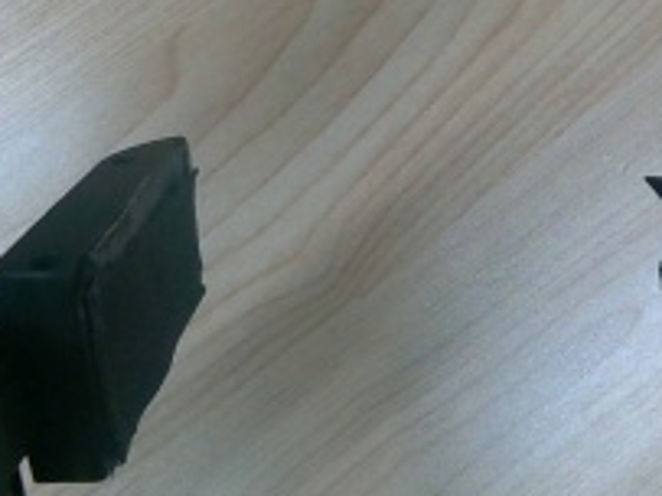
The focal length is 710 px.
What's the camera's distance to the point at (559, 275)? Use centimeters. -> 18.1 cm.
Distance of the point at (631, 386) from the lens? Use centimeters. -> 17.8 cm.
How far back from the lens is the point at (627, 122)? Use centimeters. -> 18.5 cm.
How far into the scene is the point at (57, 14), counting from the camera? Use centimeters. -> 19.0 cm.
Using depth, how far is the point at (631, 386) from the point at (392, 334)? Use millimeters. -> 62 mm.
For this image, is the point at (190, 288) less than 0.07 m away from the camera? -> Nope.
